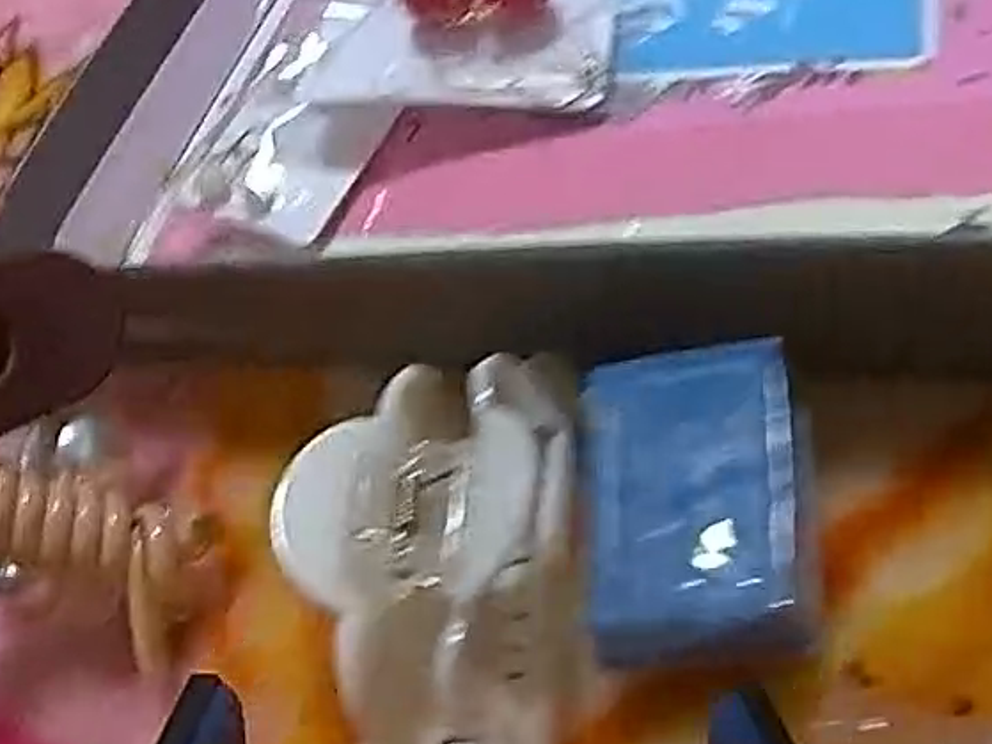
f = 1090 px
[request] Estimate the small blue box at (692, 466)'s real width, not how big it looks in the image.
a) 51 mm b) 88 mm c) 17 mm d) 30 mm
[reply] d
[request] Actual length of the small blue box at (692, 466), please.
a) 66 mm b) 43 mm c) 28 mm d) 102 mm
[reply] b
